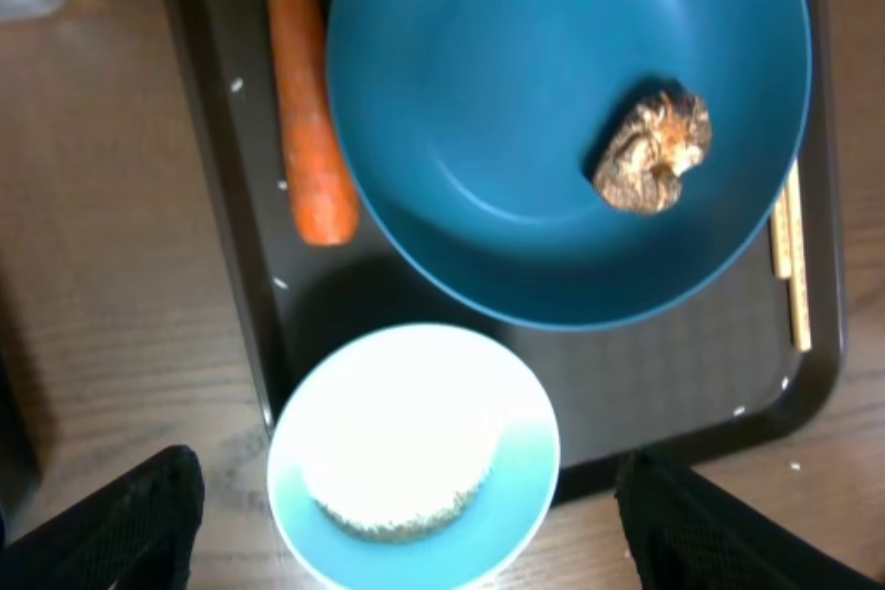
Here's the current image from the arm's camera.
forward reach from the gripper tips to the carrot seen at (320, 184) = 147mm
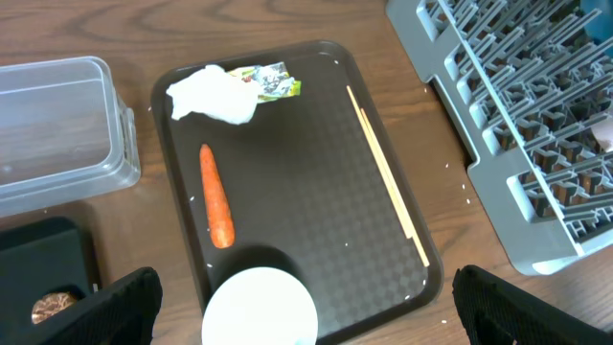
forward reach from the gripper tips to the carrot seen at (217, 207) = 248mm
